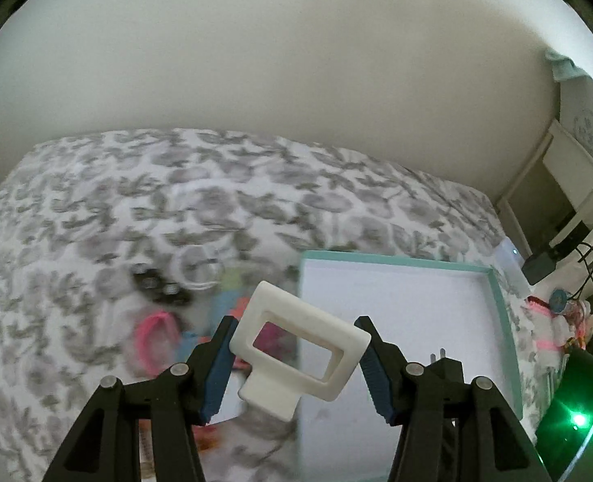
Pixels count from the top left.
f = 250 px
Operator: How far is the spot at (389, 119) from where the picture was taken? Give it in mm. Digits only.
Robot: 413
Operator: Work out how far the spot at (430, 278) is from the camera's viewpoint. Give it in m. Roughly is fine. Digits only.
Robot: 0.29
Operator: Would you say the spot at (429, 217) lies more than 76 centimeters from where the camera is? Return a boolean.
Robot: false
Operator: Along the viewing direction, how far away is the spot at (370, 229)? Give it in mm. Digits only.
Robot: 317
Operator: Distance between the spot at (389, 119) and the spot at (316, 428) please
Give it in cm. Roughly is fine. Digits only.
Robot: 49
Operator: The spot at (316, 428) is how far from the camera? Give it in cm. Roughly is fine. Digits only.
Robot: 18
